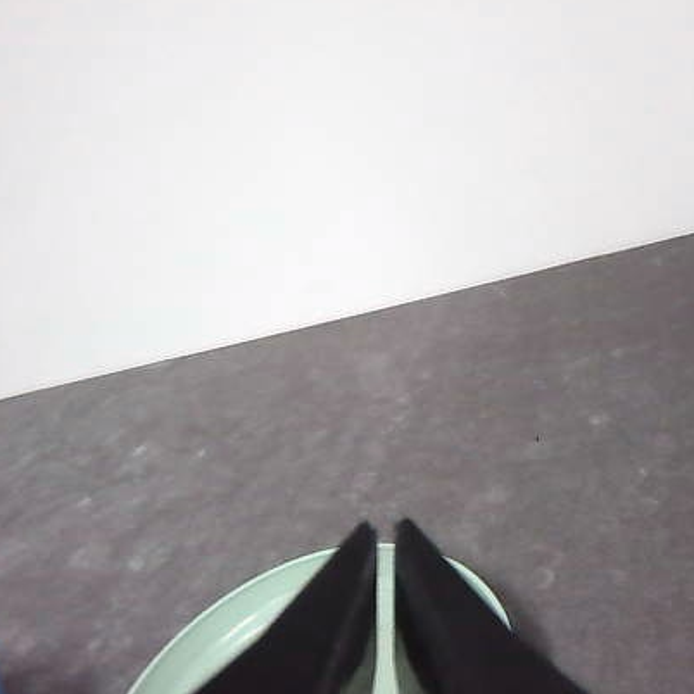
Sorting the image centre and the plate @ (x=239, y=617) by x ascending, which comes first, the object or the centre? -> the object
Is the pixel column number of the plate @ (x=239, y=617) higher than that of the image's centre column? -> no
